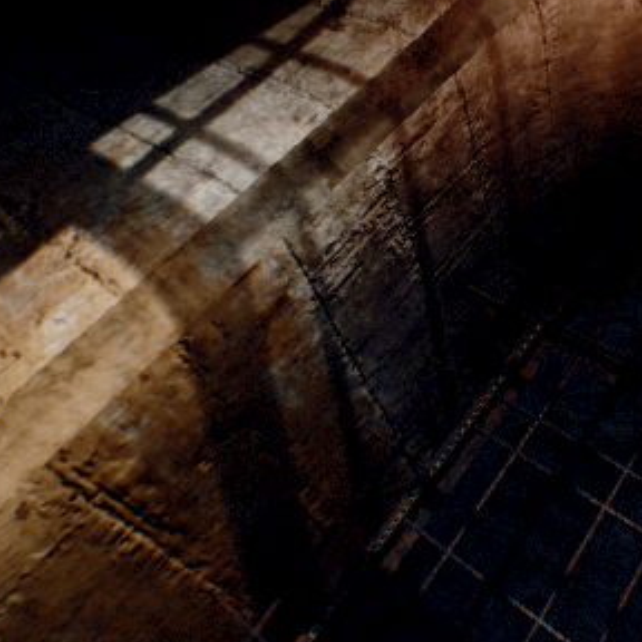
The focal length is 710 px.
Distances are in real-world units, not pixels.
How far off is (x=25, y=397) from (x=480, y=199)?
1378 millimetres

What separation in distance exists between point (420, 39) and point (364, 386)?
1.07 metres

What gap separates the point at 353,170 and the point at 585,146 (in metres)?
1.00

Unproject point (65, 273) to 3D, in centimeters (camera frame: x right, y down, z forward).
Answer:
(-55, -12, 176)

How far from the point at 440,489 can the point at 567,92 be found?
130cm

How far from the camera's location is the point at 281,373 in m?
1.98

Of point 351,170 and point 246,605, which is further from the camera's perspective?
point 246,605

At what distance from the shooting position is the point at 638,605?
4.82 metres

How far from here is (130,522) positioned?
6.06 ft

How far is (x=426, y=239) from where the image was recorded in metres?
2.17

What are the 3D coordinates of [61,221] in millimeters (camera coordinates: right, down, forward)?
(-604, -256, 1878)

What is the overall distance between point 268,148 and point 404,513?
1094 millimetres

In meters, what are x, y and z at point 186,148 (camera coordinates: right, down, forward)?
(-0.33, -0.45, 1.90)

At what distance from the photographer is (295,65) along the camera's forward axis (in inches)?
77.9

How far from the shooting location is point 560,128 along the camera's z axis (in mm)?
2235

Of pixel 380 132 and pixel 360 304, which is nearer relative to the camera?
pixel 380 132

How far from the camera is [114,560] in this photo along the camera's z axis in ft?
6.14

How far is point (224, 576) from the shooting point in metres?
2.21

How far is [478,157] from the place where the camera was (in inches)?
84.0

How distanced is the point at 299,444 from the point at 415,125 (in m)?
0.97

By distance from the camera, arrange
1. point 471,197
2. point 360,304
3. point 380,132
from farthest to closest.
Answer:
1. point 471,197
2. point 360,304
3. point 380,132

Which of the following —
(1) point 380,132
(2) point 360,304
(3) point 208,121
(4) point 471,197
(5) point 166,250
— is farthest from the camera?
(4) point 471,197

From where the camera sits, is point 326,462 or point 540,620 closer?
point 540,620
